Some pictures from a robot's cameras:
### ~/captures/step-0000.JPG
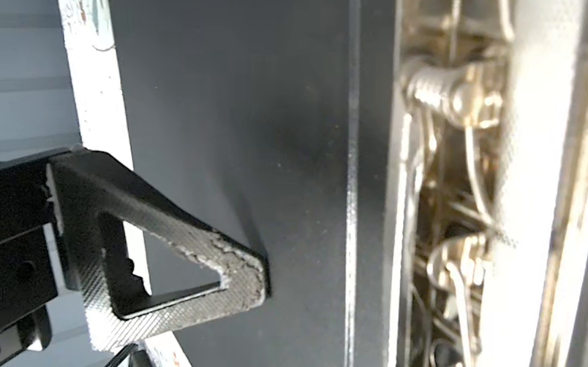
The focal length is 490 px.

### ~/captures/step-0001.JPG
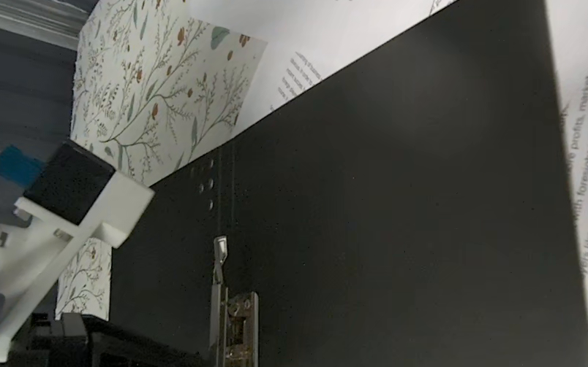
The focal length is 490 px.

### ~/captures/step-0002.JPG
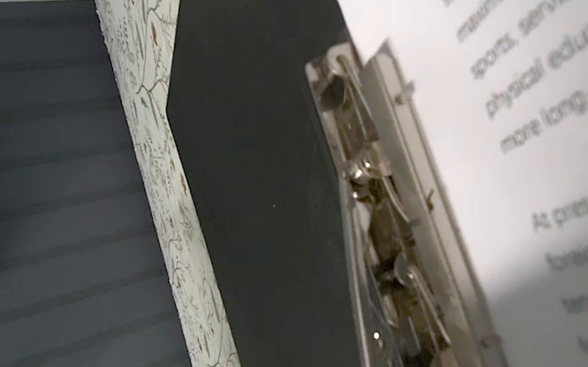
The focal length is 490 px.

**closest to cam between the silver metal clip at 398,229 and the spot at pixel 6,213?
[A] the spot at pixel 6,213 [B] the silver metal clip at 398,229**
B

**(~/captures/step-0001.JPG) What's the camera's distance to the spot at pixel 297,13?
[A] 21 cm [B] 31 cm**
B

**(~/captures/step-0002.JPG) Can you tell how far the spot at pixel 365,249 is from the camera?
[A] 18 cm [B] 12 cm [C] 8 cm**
B

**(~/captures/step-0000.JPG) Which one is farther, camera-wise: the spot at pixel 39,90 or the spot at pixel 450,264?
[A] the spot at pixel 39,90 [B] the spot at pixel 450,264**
A

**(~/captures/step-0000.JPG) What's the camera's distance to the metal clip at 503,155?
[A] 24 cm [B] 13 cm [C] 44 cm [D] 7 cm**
D

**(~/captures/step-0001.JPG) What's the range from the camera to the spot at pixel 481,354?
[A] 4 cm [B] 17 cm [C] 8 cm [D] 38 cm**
B

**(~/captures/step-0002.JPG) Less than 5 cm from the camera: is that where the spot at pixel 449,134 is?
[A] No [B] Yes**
A

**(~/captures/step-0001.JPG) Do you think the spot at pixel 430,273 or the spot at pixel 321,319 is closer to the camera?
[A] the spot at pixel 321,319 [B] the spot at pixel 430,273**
B

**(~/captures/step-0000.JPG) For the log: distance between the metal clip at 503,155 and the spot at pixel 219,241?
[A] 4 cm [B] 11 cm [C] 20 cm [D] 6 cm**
B

